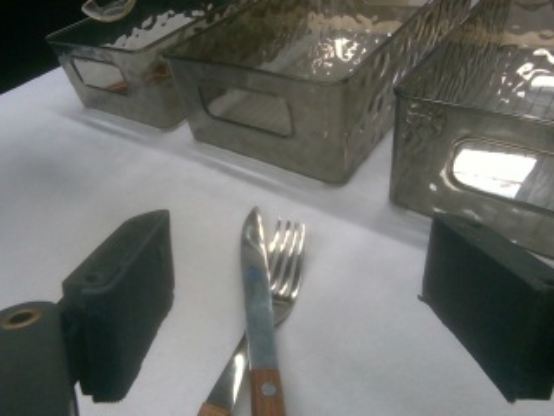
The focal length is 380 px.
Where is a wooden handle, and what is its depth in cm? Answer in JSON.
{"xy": [265, 385], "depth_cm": 16.1}
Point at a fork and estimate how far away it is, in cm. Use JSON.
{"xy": [286, 243], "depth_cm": 23.2}
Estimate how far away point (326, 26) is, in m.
0.444
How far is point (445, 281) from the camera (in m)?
0.089
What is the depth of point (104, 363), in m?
0.066
